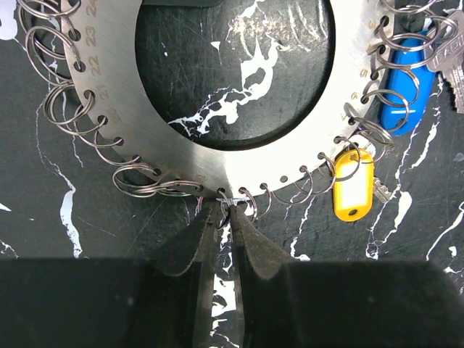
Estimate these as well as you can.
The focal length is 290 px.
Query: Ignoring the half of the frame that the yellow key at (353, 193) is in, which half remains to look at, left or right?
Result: left
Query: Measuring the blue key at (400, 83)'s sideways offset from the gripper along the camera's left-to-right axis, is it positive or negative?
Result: positive
